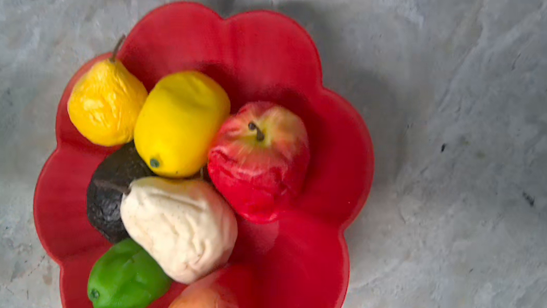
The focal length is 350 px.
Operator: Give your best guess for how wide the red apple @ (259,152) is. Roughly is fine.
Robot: About 7 cm.
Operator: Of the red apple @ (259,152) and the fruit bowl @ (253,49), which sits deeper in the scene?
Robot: The fruit bowl.
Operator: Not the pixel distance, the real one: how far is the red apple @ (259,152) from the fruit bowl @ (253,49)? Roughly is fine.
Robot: About 9 cm.
